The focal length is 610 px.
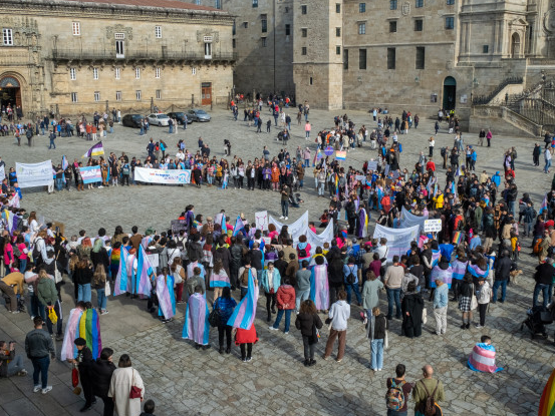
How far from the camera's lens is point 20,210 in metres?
19.8

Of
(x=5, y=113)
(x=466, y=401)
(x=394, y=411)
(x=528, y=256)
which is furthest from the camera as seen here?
(x=5, y=113)

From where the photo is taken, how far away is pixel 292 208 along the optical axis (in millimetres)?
26064

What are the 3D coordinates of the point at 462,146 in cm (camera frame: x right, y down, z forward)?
(1184, -393, 3879)

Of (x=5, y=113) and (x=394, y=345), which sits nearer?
(x=394, y=345)

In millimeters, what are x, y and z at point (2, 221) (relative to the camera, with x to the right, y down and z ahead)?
(-8534, 402, 18859)

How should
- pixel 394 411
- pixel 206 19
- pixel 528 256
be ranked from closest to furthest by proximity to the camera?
pixel 394 411, pixel 528 256, pixel 206 19

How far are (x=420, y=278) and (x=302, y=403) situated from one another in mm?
4555

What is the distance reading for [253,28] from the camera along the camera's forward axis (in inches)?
2793

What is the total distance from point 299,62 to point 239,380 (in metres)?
54.2

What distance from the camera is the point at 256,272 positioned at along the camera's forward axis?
1490 centimetres

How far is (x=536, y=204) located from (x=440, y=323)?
14696 mm

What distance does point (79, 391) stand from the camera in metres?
10.9

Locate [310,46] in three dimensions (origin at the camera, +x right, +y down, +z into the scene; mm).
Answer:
(3382, -16489, 61613)

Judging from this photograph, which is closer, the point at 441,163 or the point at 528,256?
the point at 528,256

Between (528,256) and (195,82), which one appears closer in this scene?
(528,256)

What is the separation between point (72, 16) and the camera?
52.8m

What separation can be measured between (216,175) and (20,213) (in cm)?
1134

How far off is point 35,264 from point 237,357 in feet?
19.3

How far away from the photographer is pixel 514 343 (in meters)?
13.2

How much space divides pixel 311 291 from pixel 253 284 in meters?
2.33

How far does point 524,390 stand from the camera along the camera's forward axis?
37.0 feet

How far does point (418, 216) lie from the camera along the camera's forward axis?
1959 cm
